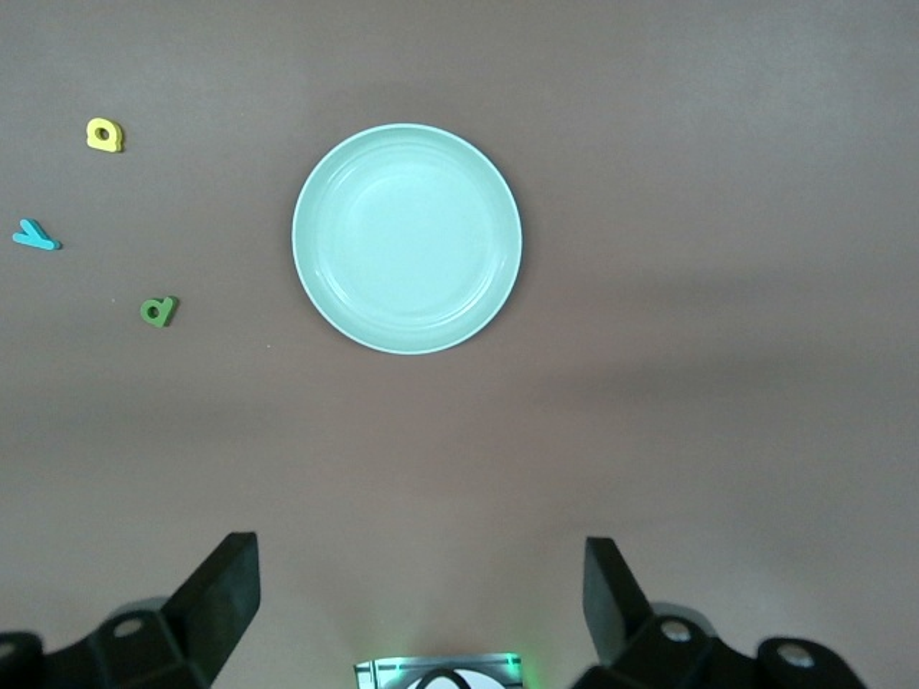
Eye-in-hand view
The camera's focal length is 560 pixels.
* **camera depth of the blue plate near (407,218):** 19.5in
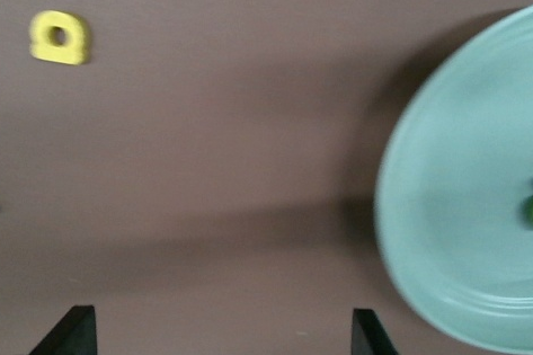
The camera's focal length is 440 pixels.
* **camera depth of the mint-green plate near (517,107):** 9.0in
